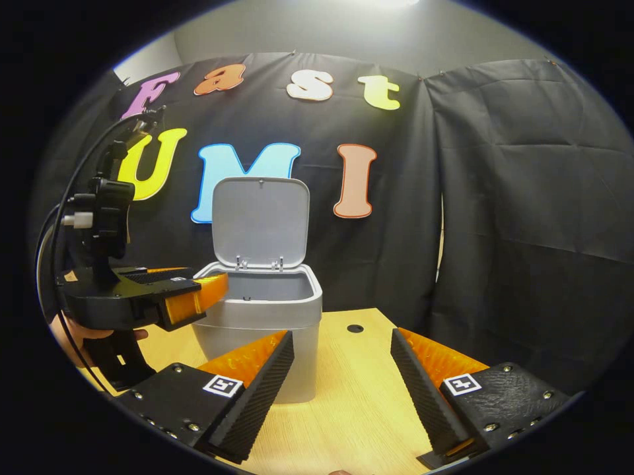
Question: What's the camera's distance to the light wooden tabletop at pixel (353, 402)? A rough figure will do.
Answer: 27 cm

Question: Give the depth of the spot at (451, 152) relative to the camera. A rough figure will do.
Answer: 64 cm

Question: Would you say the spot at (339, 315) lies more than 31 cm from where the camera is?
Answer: yes

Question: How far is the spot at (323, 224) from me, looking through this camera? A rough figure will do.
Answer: 73 cm

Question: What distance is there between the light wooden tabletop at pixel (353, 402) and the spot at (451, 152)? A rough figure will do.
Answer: 94 cm

